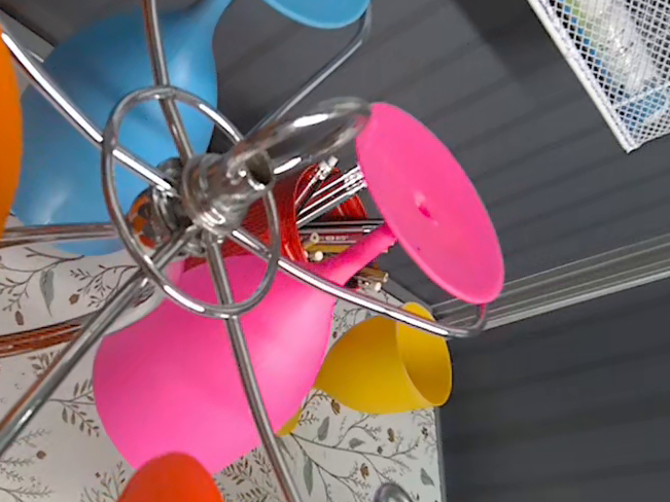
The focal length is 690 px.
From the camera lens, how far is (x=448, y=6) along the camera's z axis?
587 millimetres

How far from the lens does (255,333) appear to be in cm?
26.2

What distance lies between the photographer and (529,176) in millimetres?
789

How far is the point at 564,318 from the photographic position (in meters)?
0.961

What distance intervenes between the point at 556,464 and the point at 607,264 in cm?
24.4

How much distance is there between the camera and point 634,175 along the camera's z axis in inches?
31.11

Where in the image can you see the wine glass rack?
[201, 187]

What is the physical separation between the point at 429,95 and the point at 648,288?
0.420 meters

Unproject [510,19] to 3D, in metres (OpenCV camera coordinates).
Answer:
(0.139, -0.177, 0.602)

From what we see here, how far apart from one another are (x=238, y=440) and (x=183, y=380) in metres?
0.035

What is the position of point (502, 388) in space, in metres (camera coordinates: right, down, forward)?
(0.219, 0.177, 0.974)

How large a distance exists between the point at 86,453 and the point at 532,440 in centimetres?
62.4

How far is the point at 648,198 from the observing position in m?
0.832

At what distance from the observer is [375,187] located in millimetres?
223

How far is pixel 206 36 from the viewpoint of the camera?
254mm
